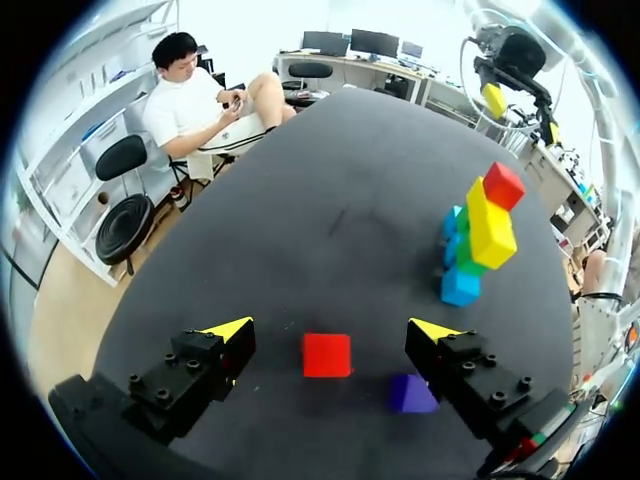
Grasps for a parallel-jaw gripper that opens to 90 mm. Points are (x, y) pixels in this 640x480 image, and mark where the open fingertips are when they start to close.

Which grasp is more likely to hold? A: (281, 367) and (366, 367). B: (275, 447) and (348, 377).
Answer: A

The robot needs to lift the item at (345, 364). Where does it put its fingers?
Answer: [[289, 356], [357, 357]]

